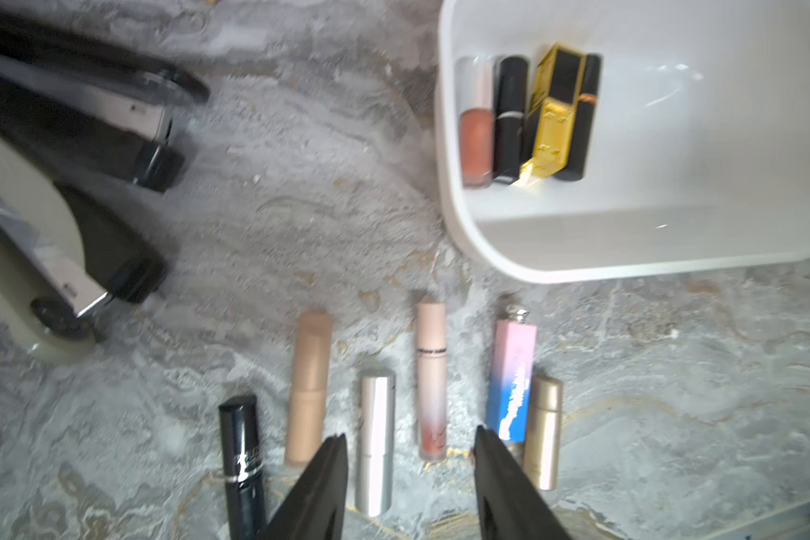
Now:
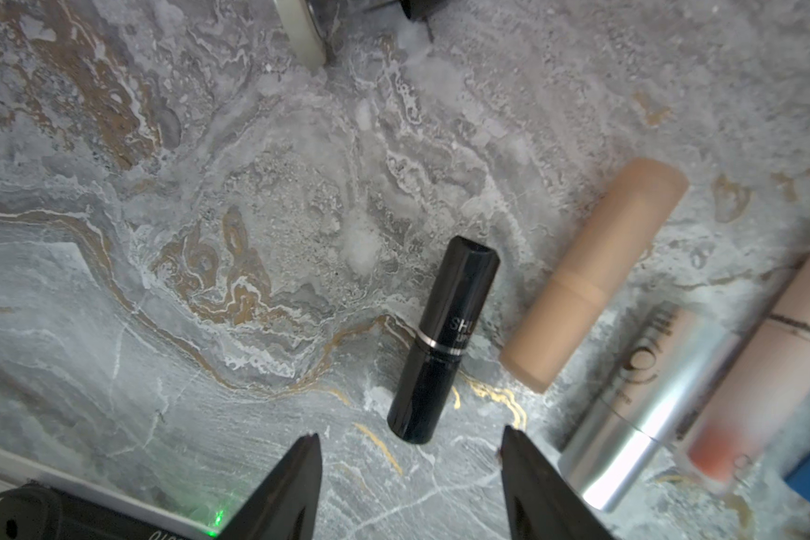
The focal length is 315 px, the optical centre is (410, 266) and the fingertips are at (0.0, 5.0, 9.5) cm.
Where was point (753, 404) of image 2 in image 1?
[427, 402]
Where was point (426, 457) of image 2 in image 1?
out of view
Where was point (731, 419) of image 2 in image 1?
[425, 415]
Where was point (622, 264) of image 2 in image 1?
[321, 372]
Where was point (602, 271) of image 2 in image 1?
[312, 381]
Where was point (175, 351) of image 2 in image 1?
out of view
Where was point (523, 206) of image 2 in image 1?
[264, 359]
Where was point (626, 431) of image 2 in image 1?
[364, 461]
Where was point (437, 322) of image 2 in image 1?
[231, 463]
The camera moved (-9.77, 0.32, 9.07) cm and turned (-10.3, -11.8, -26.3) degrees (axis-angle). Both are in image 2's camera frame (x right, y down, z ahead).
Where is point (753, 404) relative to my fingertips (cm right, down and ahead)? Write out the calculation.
Same point in image 1: (427, 402)
Lens distortion: small
With the camera's turn undone = (427, 402) rotated by (10.3, 11.8, 26.3) degrees = (441, 350)
Shift in x = 441 - 753 = -312 px
Pixels from centre = 441 - 410 = 31 px
Depth = (focal length * move right - pixels from centre * move ahead) / shift = (315 * (-9.77) - 31 * 9.07) / (-312) = (-3077.55 - 281.17) / (-312) = -3358.72 / (-312) = 10.8 cm
Right of the camera ≈ 11.8 cm
Down from the camera ≈ 4.4 cm
Offset = (right, down, depth) - fingertips = (11.8, 4.4, 10.8) - (0.0, 5.0, 9.5) = (11.8, -0.6, 1.3) cm
Between the fingers? no
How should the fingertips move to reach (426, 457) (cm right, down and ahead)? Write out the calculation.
Same point in image 1: out of view, so can't triangulate
Depth ≈ 13.8 cm
Right of the camera ≈ 0.7 cm
Down from the camera ≈ 7.8 cm
Offset = (right, down, depth) - fingertips = (0.7, 7.8, 13.8) - (0.0, 5.0, 9.5) = (0.7, 2.8, 4.3) cm
Between the fingers? no
